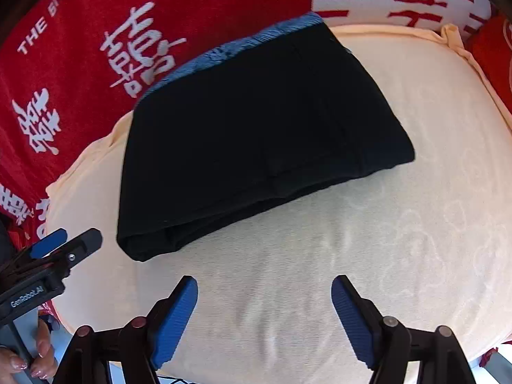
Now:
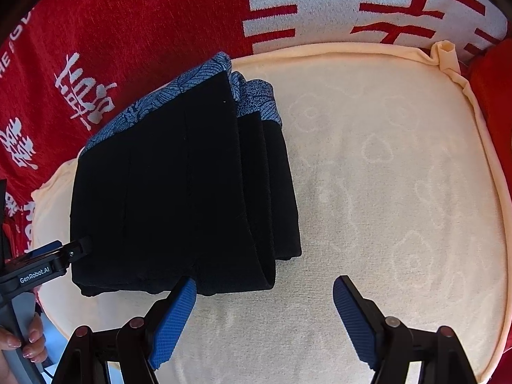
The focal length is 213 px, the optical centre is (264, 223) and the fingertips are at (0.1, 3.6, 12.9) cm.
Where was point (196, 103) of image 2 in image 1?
[304, 40]
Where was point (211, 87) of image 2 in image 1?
[316, 31]
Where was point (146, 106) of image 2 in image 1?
[240, 45]
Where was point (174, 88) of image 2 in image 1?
[274, 30]
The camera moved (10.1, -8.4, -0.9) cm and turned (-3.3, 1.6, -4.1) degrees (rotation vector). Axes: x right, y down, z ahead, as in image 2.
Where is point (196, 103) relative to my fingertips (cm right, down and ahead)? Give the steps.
Same point in image 1: (304, 40)
Lens distortion: too large to triangulate
Estimated depth ≈ 14.4 cm
Right of the camera ≈ -5.4 cm
Down from the camera ≈ -9.5 cm
From the fingertips = (right, down, depth) - fingertips = (-5.4, -9.5, 14.4) - (0.1, 3.6, 12.9) = (-5.5, -13.1, 1.5) cm
Is that point where the fingertips would close? no
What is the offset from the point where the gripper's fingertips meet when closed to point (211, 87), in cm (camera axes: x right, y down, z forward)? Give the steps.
Same point in image 1: (316, 31)
Lens distortion: too large to triangulate
Estimated depth ≈ 13.8 cm
Right of the camera ≈ -4.2 cm
Down from the camera ≈ -10.6 cm
From the fingertips = (right, down, depth) - fingertips = (-4.2, -10.6, 13.8) - (0.1, 3.6, 12.9) = (-4.3, -14.2, 0.9) cm
Is that point where the fingertips would close? no
